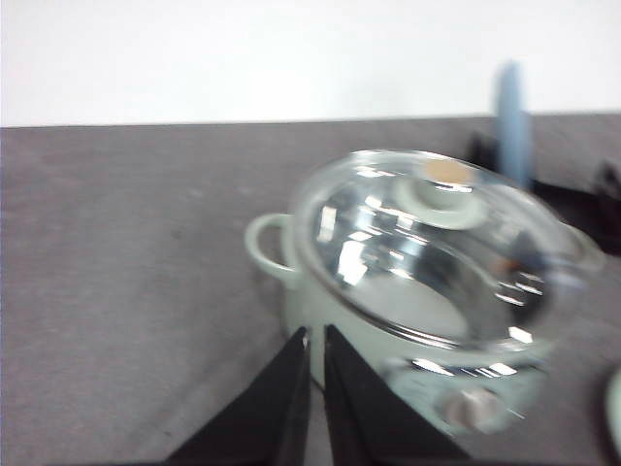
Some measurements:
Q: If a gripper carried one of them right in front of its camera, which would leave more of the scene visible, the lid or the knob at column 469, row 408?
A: the knob
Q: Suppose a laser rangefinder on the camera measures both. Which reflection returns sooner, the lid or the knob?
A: the knob
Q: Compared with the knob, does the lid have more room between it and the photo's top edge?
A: no
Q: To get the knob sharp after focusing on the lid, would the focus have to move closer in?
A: yes
